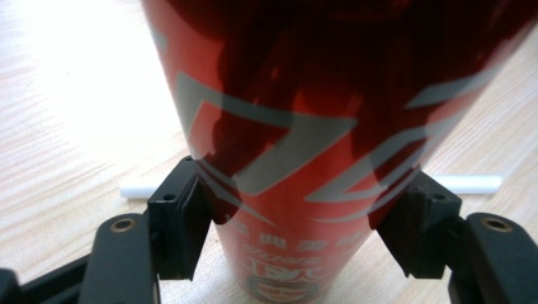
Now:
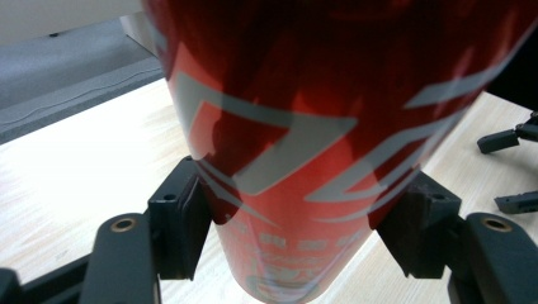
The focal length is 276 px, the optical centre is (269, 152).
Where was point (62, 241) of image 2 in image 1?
[74, 61]
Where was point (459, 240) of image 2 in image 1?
on the gripper
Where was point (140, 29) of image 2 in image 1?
out of view
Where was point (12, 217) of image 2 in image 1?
[28, 41]
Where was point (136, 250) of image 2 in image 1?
on the gripper
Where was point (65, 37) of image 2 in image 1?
out of view
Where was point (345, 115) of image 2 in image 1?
on the gripper
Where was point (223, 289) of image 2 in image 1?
hidden
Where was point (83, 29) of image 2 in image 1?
out of view
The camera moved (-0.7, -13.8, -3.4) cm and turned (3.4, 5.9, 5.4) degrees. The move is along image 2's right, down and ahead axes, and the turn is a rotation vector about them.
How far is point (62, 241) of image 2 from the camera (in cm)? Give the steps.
Match in image 1: (74, 61)
Lens distortion: small
Without the rotation = (74, 61) rotated by (-3.4, -5.9, -5.4) degrees = (24, 93)
Parallax in y = 93 - 241 = -148 px
Pixels from centre = 93 - 152 = -59 px
Depth = (focal length · move down - pixels from centre · move ahead) / parallax = (276 · (-13.8) - (-59) · (-3.4)) / (-148) = (-3808.8 - 200.6) / (-148) = -4009.4 / (-148) = 27.1 cm
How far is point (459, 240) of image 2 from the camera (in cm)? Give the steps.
Match in image 1: it moves with the camera, so can't triangulate
Depth by eye ≈ 6.5 cm
